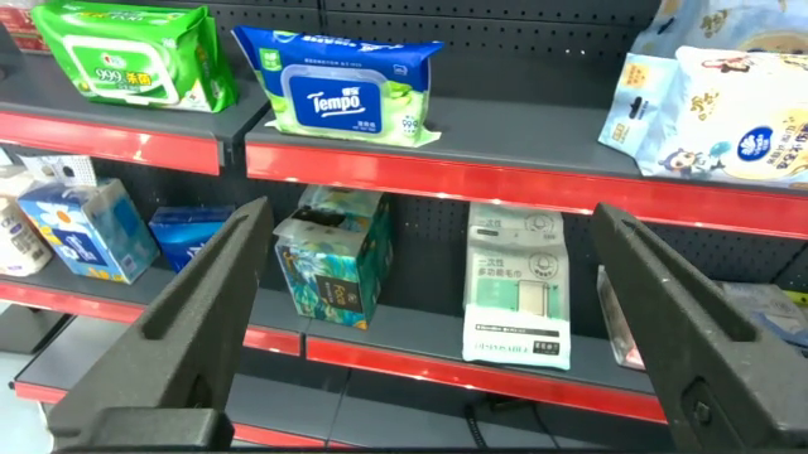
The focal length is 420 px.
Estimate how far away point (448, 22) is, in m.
0.611
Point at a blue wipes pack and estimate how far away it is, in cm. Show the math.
Pixel: (346, 86)
Endpoints: (331, 136), (339, 38)
Apparent size = √((339 - 331)² + (136 - 38)²) = 98 px
Real size ≈ 9.7 cm
Distance = focal length · real size / apparent size = 420 · 9.7 / 98 = 41.6 cm
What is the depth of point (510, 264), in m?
0.712
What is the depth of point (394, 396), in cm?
99.4
